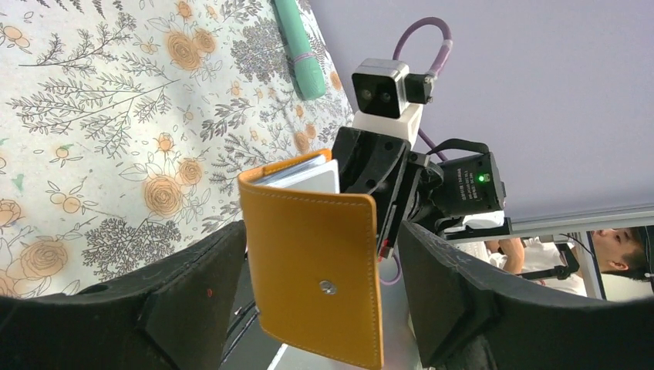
Q1. From the camera's viewpoint, is the card holder near [317, 263] closer in than the spot at [272, 290]?
A1. yes

Q2. Is it the case that the spot at [120, 213] is closer to the camera than the spot at [273, 259]?
A2. no

Q3. Depth to the spot at [506, 216], please. [m]
A3. 0.548 m

Q4. depth from camera for the spot at [637, 203]
[m]
A4. 0.623 m

